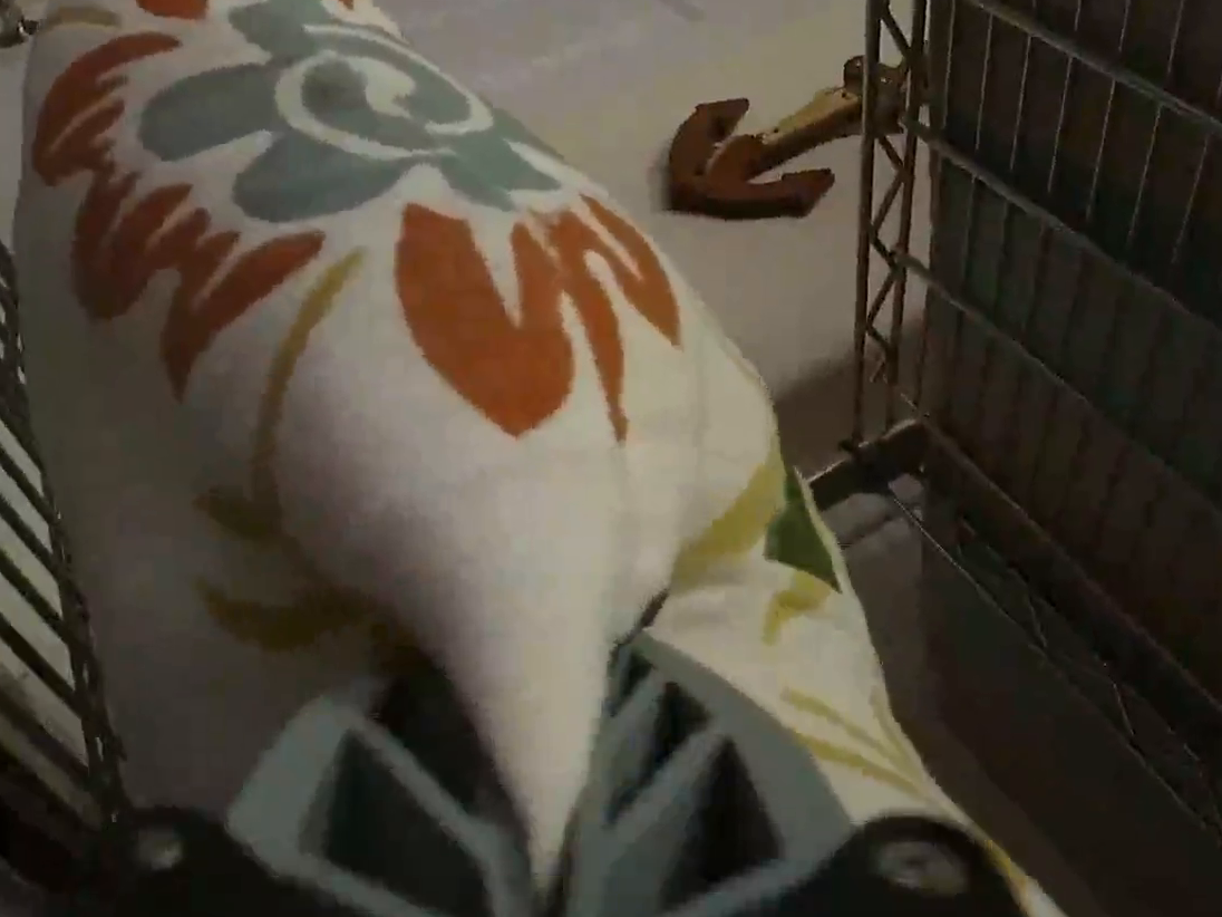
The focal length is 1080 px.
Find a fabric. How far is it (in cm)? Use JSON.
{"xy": [372, 393], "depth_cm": 10.0}
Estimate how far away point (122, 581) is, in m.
0.117
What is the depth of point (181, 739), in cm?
11.3
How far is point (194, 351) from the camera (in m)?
0.113
